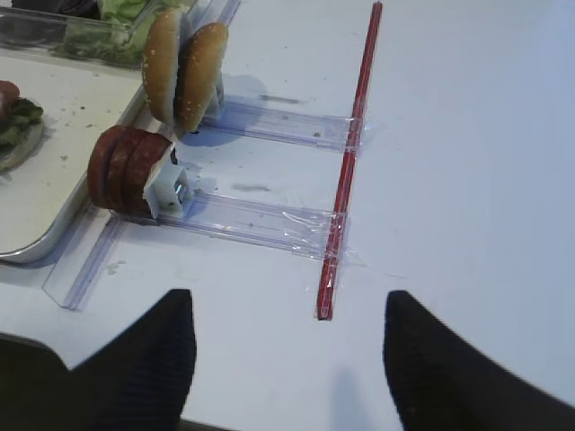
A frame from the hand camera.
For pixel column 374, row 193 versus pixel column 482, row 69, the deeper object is pixel column 482, row 69.
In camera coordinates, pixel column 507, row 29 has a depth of fifty centimetres.
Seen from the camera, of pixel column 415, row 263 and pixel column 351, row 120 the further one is pixel column 351, row 120.
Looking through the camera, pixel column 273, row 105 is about forty-two centimetres away.
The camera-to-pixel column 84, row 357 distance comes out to twenty-eight centimetres.
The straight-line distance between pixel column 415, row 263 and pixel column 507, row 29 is thirty-four centimetres.
